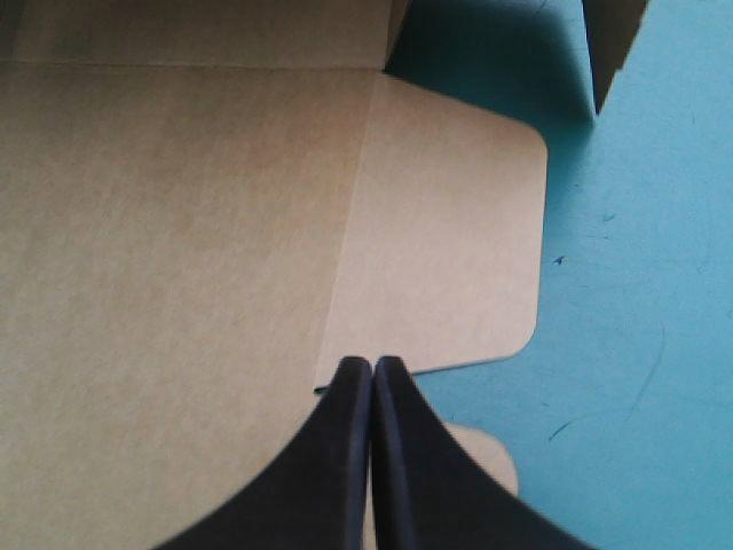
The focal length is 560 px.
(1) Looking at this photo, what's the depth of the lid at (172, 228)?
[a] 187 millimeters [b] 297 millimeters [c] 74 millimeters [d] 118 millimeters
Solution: [b] 297 millimeters
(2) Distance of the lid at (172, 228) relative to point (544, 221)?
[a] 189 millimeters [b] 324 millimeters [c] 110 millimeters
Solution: [a] 189 millimeters
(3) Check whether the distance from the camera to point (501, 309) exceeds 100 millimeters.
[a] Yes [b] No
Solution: [a] Yes
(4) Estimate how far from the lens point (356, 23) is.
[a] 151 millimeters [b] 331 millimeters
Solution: [b] 331 millimeters
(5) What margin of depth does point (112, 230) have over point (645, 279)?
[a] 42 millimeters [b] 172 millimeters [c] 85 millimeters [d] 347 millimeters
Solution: [a] 42 millimeters
